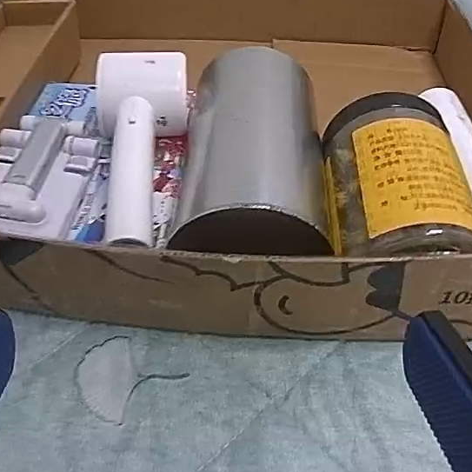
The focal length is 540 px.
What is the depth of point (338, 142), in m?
0.288
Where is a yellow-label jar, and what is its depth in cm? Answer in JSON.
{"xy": [403, 173], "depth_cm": 24.8}
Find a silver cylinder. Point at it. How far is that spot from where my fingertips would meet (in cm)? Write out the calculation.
Where the fingertips would meet: pixel (203, 304), depth: about 12.9 cm
Silver cylinder: pixel (251, 151), depth: about 27.0 cm
Ahead = object depth - fingertip depth = 27.0 - 12.9 = 14.1 cm
Right of the fingertips: about 2.5 cm
Down from the fingertips: about -3.9 cm
Total distance = sqrt(ahead^2 + right^2 + down^2) = sqrt(14.1^2 + 2.5^2 + (-3.9)^2) = 14.8 cm
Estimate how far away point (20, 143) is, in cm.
33.3
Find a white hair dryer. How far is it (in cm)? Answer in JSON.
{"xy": [134, 160], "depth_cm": 29.4}
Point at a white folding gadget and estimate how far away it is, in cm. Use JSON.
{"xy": [29, 173], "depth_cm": 31.3}
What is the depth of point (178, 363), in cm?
25.3
